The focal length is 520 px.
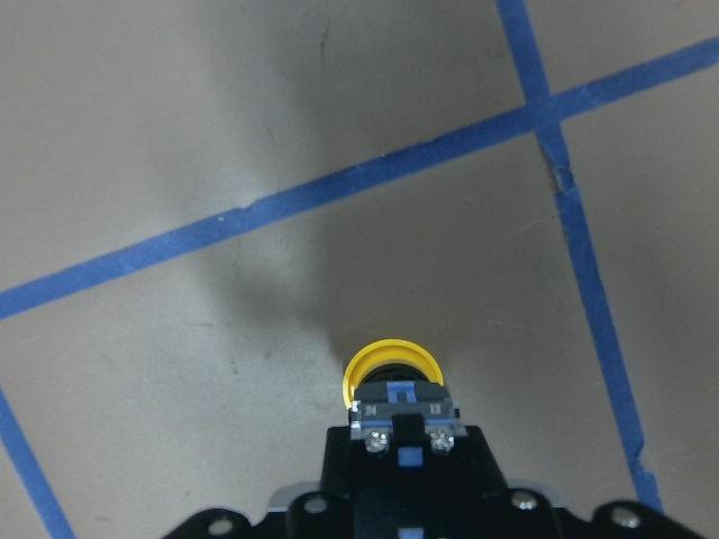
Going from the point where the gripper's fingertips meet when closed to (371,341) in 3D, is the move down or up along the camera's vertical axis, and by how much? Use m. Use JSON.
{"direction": "up", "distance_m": 0.029}

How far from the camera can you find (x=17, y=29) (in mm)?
186

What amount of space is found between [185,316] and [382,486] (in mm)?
111

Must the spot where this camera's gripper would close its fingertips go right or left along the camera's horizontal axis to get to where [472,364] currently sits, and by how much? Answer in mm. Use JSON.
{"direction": "right", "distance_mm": 33}

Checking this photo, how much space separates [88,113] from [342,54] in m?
0.10

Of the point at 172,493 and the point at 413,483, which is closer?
the point at 413,483

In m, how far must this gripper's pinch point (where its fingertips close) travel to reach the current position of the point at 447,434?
0.03

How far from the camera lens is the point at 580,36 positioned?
0.20 m

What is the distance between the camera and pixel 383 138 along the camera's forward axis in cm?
19.8

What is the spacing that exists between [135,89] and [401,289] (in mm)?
125

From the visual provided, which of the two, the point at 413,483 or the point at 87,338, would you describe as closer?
the point at 413,483

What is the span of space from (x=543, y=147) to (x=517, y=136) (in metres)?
0.01

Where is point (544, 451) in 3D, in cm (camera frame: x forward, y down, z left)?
(22.2, 7.7, -7.7)

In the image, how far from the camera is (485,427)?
0.718ft

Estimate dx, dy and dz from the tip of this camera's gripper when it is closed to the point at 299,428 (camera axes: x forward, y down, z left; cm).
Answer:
(5.5, 0.7, 3.9)

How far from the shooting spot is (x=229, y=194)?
19.9 centimetres

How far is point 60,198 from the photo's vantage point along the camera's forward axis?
0.644ft

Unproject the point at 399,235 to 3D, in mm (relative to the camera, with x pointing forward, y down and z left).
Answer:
(204, -14, -14)

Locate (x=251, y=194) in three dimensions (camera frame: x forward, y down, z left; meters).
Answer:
(0.199, -0.029, 0.043)

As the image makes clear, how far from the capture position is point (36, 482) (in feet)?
0.70

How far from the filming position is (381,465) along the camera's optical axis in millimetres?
134

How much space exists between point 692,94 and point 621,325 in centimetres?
9.4

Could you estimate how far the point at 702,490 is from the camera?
229 mm

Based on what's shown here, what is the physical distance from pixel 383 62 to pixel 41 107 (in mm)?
127
